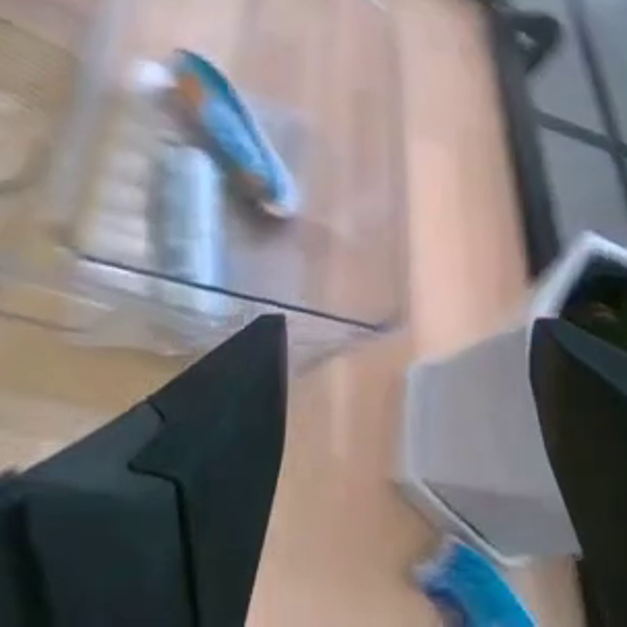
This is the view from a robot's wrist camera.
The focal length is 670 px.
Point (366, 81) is 0.0 cm above the table.
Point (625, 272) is 13.6 cm above the table.
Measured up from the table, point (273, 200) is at 2.1 cm.
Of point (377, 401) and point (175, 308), point (377, 401) is lower.
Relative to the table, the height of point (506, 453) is 9.4 cm.
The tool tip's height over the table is 24.6 cm.
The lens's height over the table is 33.4 cm.
